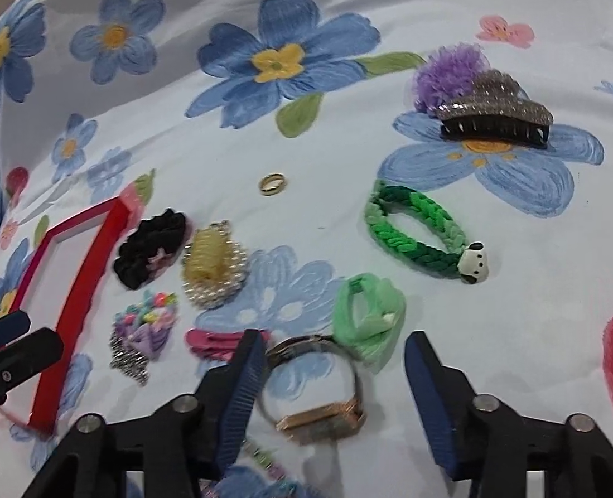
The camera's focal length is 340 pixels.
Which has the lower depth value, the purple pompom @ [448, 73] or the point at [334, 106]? purple pompom @ [448, 73]
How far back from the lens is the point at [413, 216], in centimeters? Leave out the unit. 21.1
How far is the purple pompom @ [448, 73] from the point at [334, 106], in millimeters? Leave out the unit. 118
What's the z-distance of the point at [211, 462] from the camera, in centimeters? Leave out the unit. 6.4
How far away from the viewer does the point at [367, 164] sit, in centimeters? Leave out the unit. 26.0
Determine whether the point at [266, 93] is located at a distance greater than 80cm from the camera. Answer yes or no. No.
